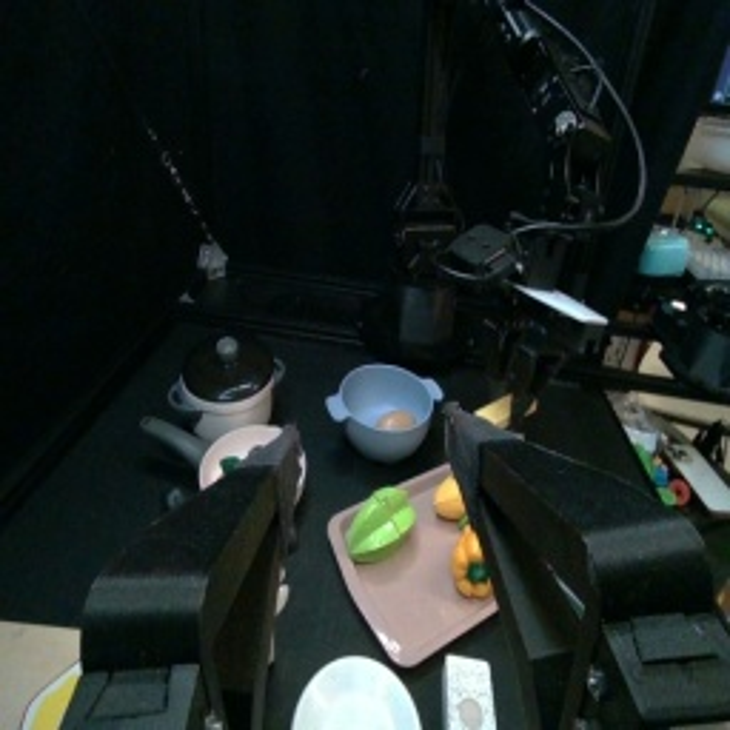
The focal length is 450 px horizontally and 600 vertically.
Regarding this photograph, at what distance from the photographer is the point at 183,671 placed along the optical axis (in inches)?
2.71

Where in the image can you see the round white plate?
(357, 700)

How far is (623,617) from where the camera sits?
71 mm

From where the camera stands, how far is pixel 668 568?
2.80 inches

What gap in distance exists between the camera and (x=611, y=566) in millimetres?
71

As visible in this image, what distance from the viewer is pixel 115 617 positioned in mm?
69

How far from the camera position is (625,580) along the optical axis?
7.1cm

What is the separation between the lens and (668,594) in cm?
7.1

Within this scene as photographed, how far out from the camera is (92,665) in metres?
0.069
